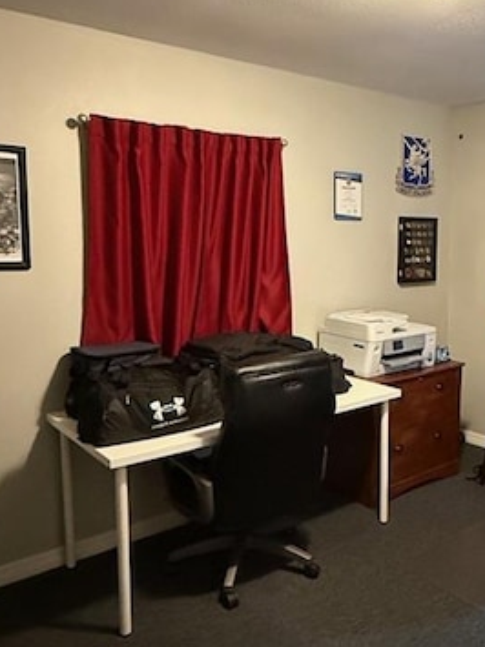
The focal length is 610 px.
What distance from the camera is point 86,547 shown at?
3.07m

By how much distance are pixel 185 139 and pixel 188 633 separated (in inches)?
84.6

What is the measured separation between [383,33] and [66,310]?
188 cm

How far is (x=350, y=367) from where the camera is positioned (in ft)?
11.1

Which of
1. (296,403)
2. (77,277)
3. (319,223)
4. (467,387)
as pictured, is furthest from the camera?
(467,387)

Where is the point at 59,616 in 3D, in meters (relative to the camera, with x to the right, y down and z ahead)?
(-0.68, 1.15, 2.59)

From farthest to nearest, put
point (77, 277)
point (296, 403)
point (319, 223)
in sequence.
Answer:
point (319, 223), point (77, 277), point (296, 403)

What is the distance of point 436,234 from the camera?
4166mm

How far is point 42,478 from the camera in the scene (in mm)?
2931

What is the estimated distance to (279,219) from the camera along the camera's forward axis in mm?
3323

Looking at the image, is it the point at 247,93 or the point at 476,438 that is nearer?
the point at 247,93

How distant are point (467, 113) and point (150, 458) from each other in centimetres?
323

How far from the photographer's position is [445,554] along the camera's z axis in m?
2.76

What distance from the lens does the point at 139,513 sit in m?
3.19

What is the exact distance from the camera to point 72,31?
109 inches

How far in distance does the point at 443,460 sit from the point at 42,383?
2.29 m

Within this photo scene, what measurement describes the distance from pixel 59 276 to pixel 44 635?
1.44 meters

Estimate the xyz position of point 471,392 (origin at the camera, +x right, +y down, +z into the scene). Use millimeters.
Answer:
(1692, 509, 4221)

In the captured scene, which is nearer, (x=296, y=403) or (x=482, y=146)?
(x=296, y=403)

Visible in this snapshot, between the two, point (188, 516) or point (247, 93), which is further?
point (247, 93)

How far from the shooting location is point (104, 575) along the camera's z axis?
2879 millimetres

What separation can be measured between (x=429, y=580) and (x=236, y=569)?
84cm

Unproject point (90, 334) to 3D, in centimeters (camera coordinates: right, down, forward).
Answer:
(-65, 5, 292)
